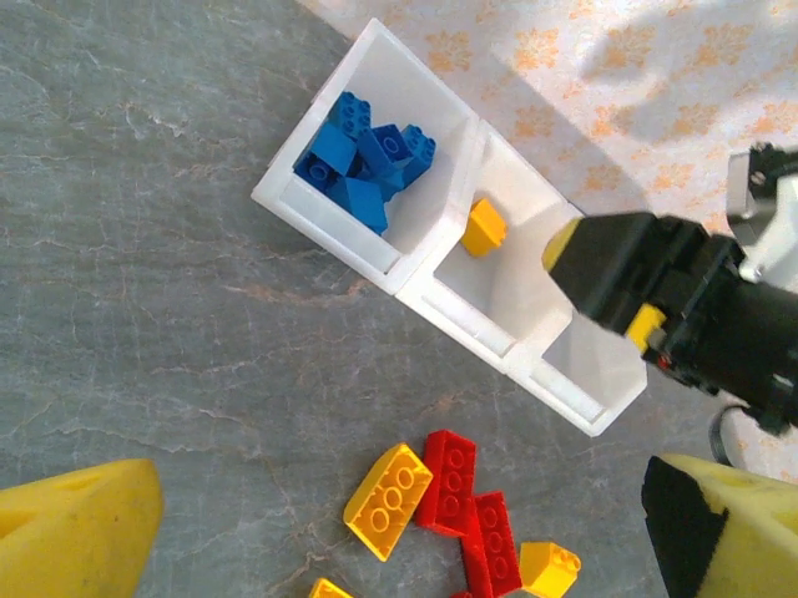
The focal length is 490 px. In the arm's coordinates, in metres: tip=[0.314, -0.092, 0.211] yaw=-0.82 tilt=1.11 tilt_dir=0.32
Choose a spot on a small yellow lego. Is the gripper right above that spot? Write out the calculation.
Small yellow lego: pixel (378, 513)
Going straight down, the gripper lands at: (135, 531)
Error right in the picture ≈ 0.129 m
Error up in the picture ≈ 0.014 m
Picture right, in the arm's axes = (cos(yaw), sin(yaw)) = (cos(-0.82), sin(-0.82)) = (0.682, -0.731)
Picture up, in the arm's axes = (-sin(yaw), cos(yaw)) = (0.731, 0.682)
Move = error right × picture right + error up × picture up = 0.129 × (0.682, -0.731) + 0.014 × (0.731, 0.682) = (0.098, -0.085) m
Goal = tip + move = (0.314, -0.092) + (0.098, -0.085) = (0.412, -0.177) m
Length of the move = √(0.098² + (-0.085)²) = 0.130 m
Lined up (within 0.02 m)? 0.130 ≥ 0.02, so no
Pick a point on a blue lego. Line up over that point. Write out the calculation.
Blue lego: pixel (358, 196)
Going straight down, the gripper lands at: (135, 531)
Error right in the picture ≈ 0.093 m
Error up in the picture ≈ 0.227 m
Picture right, in the arm's axes = (cos(yaw), sin(yaw)) = (cos(-0.82), sin(-0.82)) = (0.682, -0.731)
Picture up, in the arm's axes = (-sin(yaw), cos(yaw)) = (0.731, 0.682)
Move = error right × picture right + error up × picture up = 0.093 × (0.682, -0.731) + 0.227 × (0.731, 0.682) = (0.229, 0.087) m
Goal = tip + move = (0.314, -0.092) + (0.229, 0.087) = (0.543, -0.005) m
Length of the move = √(0.229² + 0.087²) = 0.245 m
Already lined up (within 0.02 m)? 0.245 ≥ 0.02, so no
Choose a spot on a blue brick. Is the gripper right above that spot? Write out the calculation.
Blue brick: pixel (422, 146)
Going straight down, the gripper lands at: (135, 531)
Error right in the picture ≈ 0.149 m
Error up in the picture ≈ 0.304 m
Picture right, in the arm's axes = (cos(yaw), sin(yaw)) = (cos(-0.82), sin(-0.82)) = (0.682, -0.731)
Picture up, in the arm's axes = (-sin(yaw), cos(yaw)) = (0.731, 0.682)
Move = error right × picture right + error up × picture up = 0.149 × (0.682, -0.731) + 0.304 × (0.731, 0.682) = (0.324, 0.098) m
Goal = tip + move = (0.314, -0.092) + (0.324, 0.098) = (0.638, 0.006) m
Length of the move = √(0.324² + 0.098²) = 0.338 m
Lined up (within 0.02 m)? 0.338 ≥ 0.02, so no
